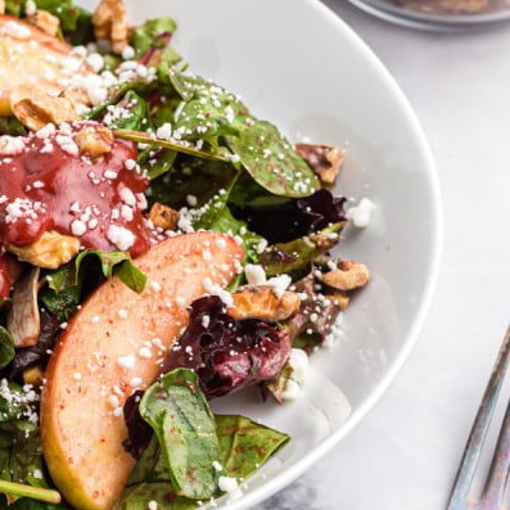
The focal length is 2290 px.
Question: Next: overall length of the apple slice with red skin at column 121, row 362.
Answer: 6.3 cm

